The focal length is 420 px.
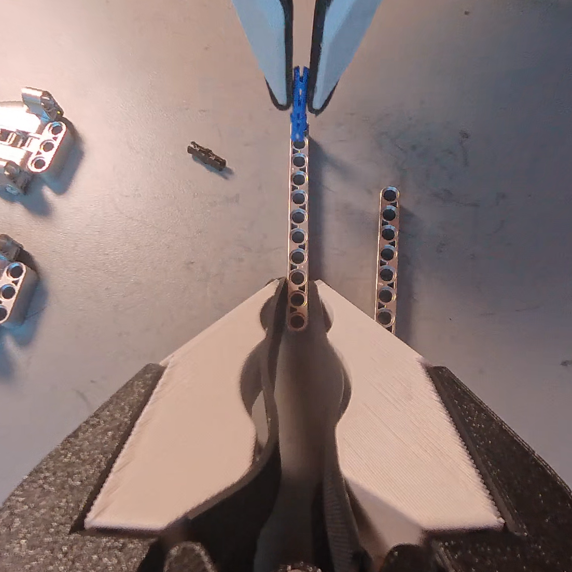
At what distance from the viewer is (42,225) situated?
171 mm

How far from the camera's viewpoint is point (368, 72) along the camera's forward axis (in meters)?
0.19

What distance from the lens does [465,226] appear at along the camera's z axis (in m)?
0.16

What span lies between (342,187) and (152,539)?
5.59 inches

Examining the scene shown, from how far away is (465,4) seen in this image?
0.20 m

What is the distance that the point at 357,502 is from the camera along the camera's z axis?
0.07 m

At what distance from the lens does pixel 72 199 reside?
6.86 inches

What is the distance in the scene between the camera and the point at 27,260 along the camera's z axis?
0.543 feet

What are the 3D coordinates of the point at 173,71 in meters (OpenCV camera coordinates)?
(-0.048, -0.091, 0.195)

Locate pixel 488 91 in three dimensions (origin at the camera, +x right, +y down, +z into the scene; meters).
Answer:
(0.087, -0.082, 0.185)

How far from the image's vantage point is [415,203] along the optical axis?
0.17m

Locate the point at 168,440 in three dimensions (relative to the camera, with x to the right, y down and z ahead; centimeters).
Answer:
(-2.2, 2.9, 7.6)

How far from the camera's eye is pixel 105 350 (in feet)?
0.50
